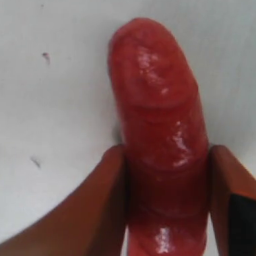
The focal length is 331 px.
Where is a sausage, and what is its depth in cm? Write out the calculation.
Location: (155, 92)
Opposite edges: (124, 143), (207, 135)
Apparent span = sqrt((207 - 124)**2 + (143 - 135)**2) = 83 px
Actual span ~ 2.7 cm
Depth = focal length * actual span / apparent span = 331 * 2.7 / 83 = 10.8 cm
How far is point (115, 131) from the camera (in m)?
0.119
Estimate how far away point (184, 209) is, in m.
0.077
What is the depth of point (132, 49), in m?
0.101
